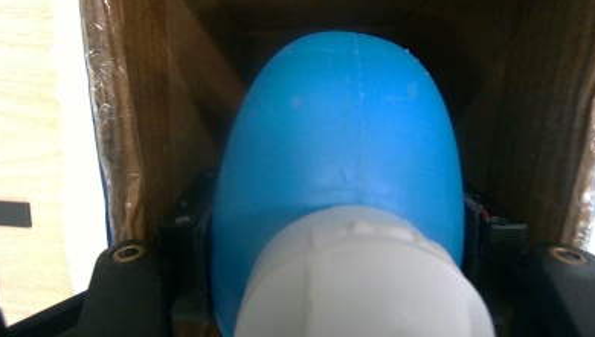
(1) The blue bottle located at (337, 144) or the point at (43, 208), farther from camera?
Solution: the point at (43, 208)
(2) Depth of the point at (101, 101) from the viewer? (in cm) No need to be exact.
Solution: 7 cm
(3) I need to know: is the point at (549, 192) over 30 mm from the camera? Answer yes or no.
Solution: yes
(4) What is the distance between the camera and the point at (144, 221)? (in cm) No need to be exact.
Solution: 7 cm
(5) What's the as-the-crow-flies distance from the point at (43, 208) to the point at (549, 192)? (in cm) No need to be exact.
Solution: 32 cm
